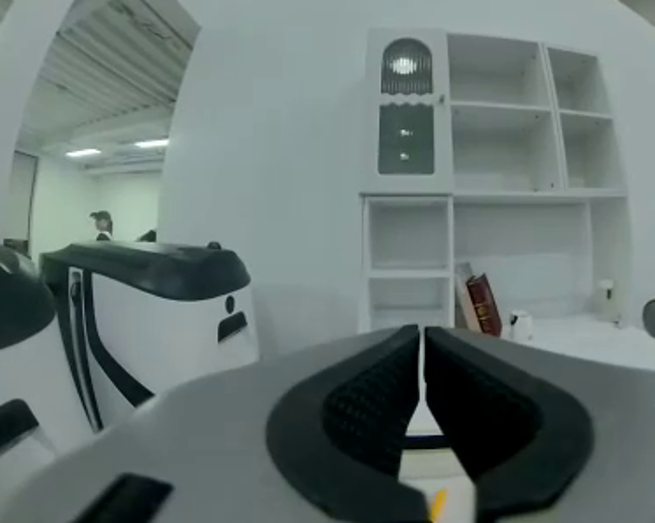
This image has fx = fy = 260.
[request] Please report the distance between the lens and point (599,146). In cm, please.
[reply] The camera is 62.2 cm from point (599,146).
[request] Distance of point (441,69) relative to point (431,4) in cm?
[reply] About 67.6 cm, straight-line.
[request] How much distance separates the camera from point (589,34) in cm?
[reply] The depth is 60.5 cm.
[request] At what distance from the camera does point (441,69) appear in cm?
[reply] 69.9 cm.
[request] Depth check: which is nearer the camera, point (385,92) or point (225,127)?
[reply] Point (385,92) is the nearer one.
